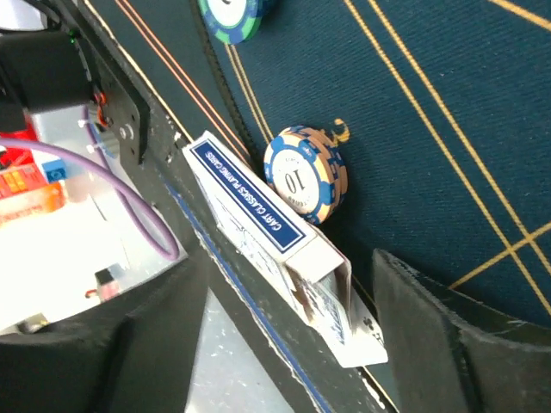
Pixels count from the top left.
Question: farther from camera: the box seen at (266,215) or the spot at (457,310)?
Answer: box seen at (266,215)

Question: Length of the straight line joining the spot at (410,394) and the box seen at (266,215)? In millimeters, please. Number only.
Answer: 84

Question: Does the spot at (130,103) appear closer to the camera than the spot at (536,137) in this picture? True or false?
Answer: false

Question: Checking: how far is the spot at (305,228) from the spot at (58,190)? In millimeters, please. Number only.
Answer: 706

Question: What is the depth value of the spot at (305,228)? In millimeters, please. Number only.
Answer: 150

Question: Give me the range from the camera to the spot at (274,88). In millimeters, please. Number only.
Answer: 170

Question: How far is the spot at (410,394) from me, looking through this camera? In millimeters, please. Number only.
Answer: 107

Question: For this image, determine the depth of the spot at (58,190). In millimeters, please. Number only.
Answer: 718

